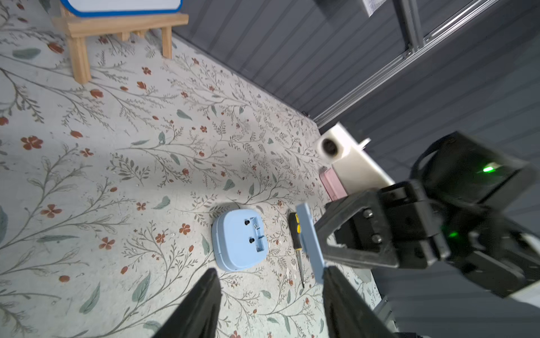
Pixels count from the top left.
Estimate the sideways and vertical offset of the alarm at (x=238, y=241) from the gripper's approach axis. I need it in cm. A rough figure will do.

Go 5cm left and 15cm down.

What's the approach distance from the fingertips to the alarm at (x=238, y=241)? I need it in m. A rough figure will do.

About 0.16m, forward only.

